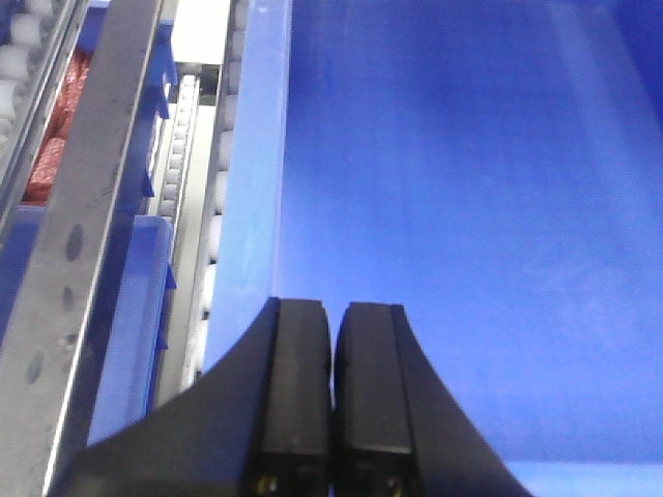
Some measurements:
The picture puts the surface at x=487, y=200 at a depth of 36.2 cm.
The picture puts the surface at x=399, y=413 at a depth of 8.1 cm.
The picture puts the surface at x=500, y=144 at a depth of 36.1 cm.
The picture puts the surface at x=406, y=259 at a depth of 35.2 cm.
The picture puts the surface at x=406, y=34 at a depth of 42.9 cm.
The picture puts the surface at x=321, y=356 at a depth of 9.9 cm.
